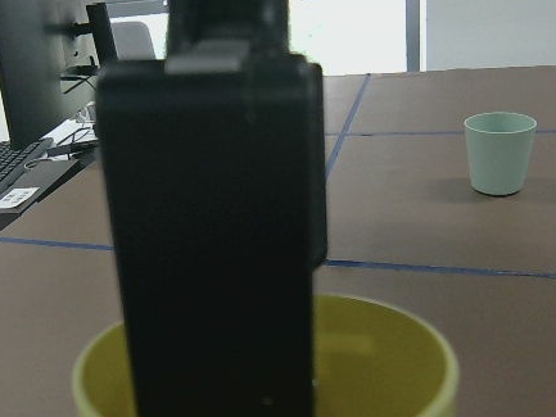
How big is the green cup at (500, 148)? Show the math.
Physical size: about 10.4 cm
Edge pixels: (500, 112), (500, 195)
Size in the image = 195 - 112 = 83 px
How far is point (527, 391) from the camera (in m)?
0.432
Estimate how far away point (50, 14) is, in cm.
110.1
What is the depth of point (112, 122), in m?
0.097
